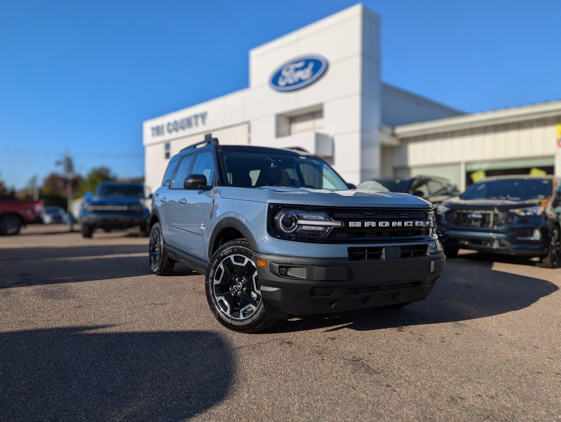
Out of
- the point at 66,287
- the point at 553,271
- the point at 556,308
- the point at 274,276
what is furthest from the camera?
the point at 553,271

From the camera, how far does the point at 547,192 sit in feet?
26.3

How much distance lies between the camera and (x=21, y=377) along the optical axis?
2951 mm

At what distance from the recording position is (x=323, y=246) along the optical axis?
3377mm

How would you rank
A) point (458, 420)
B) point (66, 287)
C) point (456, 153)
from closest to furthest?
point (458, 420) → point (66, 287) → point (456, 153)

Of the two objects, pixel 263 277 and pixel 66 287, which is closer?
pixel 263 277

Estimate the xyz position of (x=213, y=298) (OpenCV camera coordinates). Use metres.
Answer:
(-0.61, 0.79, 4.02)

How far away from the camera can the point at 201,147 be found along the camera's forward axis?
5.54m

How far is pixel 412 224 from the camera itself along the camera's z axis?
3.83 meters

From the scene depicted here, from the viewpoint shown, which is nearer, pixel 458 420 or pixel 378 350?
pixel 458 420

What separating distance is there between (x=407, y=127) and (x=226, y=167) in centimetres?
1556

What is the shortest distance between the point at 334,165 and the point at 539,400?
16.5m

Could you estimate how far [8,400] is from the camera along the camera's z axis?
263 centimetres

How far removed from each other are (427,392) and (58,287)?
467cm

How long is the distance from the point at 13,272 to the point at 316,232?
560 cm

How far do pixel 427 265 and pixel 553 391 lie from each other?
4.10ft

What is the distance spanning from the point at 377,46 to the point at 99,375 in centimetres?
1824

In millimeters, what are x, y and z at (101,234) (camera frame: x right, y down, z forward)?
(-7365, 950, 18148)

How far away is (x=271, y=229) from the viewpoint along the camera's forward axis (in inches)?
139

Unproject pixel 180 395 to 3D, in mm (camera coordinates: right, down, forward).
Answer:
(-614, 1134, 2710)

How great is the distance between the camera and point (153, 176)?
31.1 meters

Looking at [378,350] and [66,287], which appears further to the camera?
[66,287]

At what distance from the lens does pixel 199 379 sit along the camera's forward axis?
2925 millimetres
